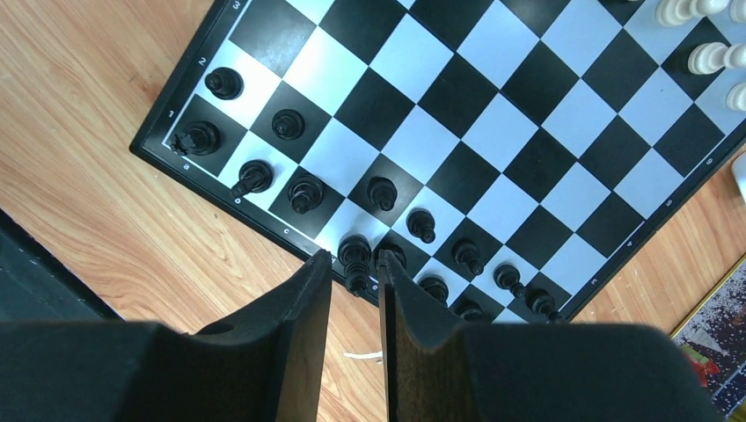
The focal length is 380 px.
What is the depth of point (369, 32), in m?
0.188
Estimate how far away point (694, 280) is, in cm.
26.7
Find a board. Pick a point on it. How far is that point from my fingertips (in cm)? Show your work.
Where the fingertips would meet: at (354, 258), depth ≈ 14.9 cm
Board: at (457, 114), depth ≈ 20.3 cm
Forward = object depth − fingertip depth = 20.3 − 14.9 = 5.4 cm
Right of the fingertips ≈ 5.3 cm
Down from the fingertips ≈ -7.0 cm
Total distance = √(forward² + right² + down²) = √(5.4² + 5.3² + (-7.0)²) = 10.3 cm
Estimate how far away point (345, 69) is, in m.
0.192
